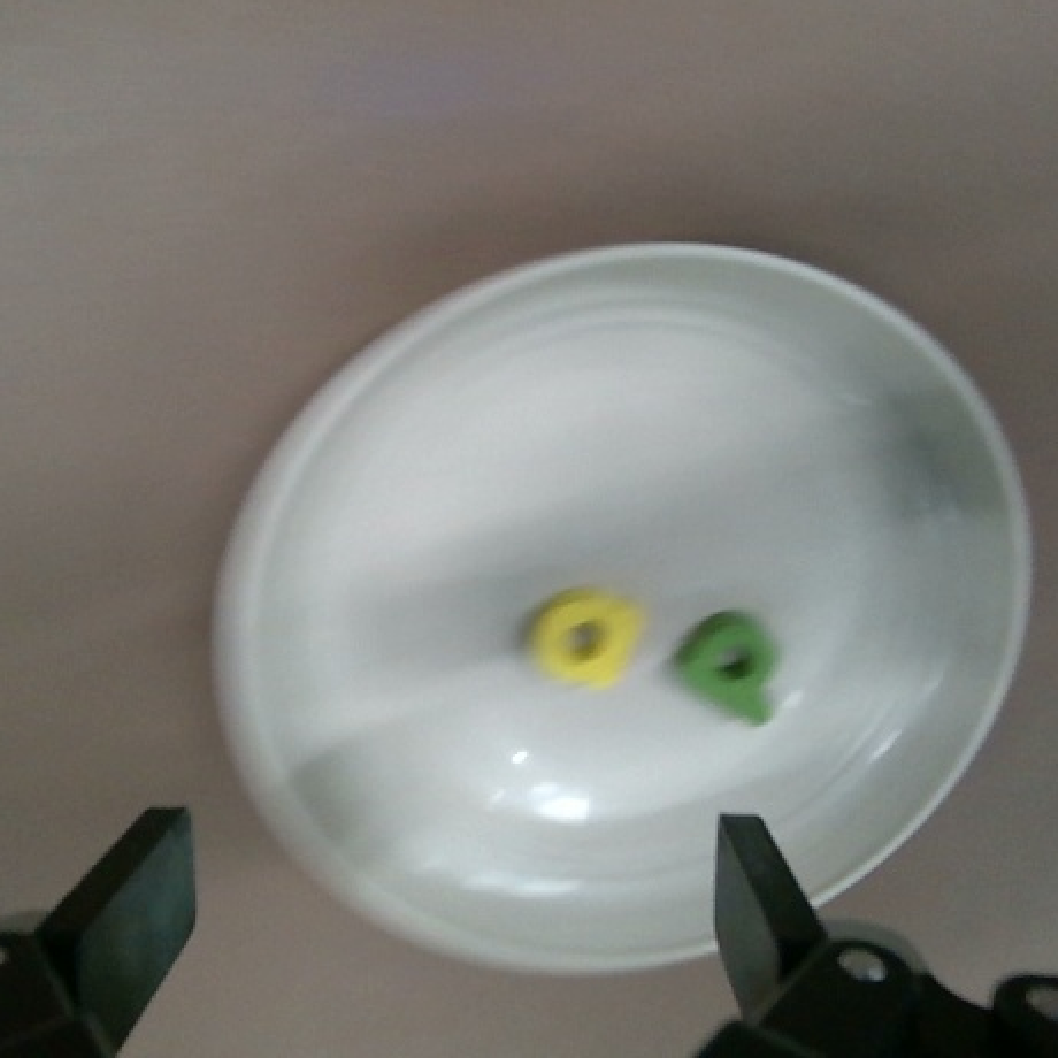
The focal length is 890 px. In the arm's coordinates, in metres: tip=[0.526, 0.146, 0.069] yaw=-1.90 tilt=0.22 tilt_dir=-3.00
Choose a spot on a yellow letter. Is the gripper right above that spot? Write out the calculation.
Yellow letter: pixel (587, 638)
Spot straight below the gripper: (447, 649)
Error right in the image ≈ 0.038 m
Error up in the image ≈ 0.000 m
Image right, in the arm's axes = (cos(yaw), sin(yaw)) = (cos(-1.90), sin(-1.90)) = (-0.323, -0.946)
Image up, in the arm's axes = (-sin(yaw), cos(yaw)) = (0.946, -0.323)
Move = error right × image right + error up × image up = 0.038 × (-0.323, -0.946) + 0.000 × (0.946, -0.323) = (-0.012, -0.036) m
New position = tip + move = (0.526, 0.146) + (-0.012, -0.036) = (0.514, 0.110) m
Distance to move = √((-0.012)² + (-0.036)²) = 0.038 m
Lined up (within 0.02 m)? 0.038 ≥ 0.02, so no
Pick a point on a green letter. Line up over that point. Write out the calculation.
Green letter: pixel (727, 663)
Spot straight below the gripper: (447, 649)
Error right in the image ≈ 0.078 m
Error up in the image ≈ -0.010 m
Image right, in the arm's axes = (cos(yaw), sin(yaw)) = (cos(-1.90), sin(-1.90)) = (-0.323, -0.946)
Image up, in the arm's axes = (-sin(yaw), cos(yaw)) = (0.946, -0.323)
Move = error right × image right + error up × image up = 0.078 × (-0.323, -0.946) + (-0.010) × (0.946, -0.323) = (-0.035, -0.071) m
New position = tip + move = (0.526, 0.146) + (-0.035, -0.071) = (0.491, 0.075) m
Distance to move = √((-0.035)² + (-0.071)²) = 0.079 m
Already lined up (within 0.02 m)? 0.079 ≥ 0.02, so no
